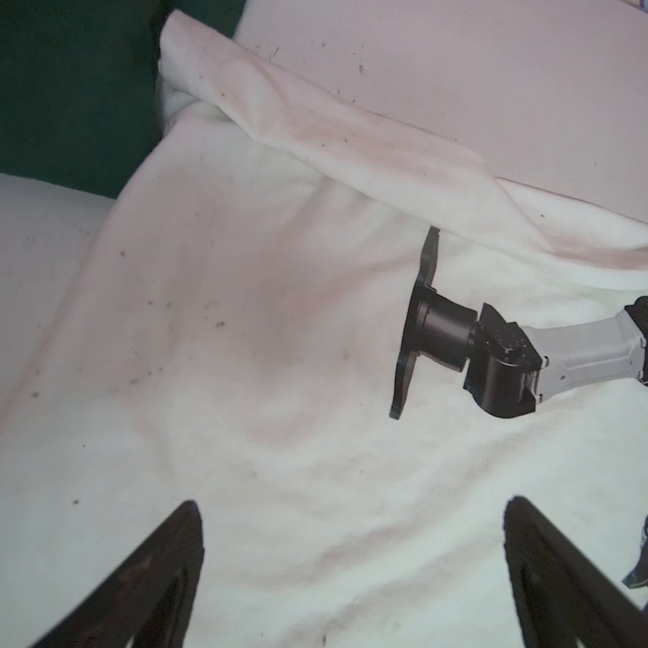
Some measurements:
The lateral shift required before the jaws line up with the white cloth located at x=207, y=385 is 7.0 cm to the left.
The estimated depth of the white cloth from the camera is 18.5 cm.
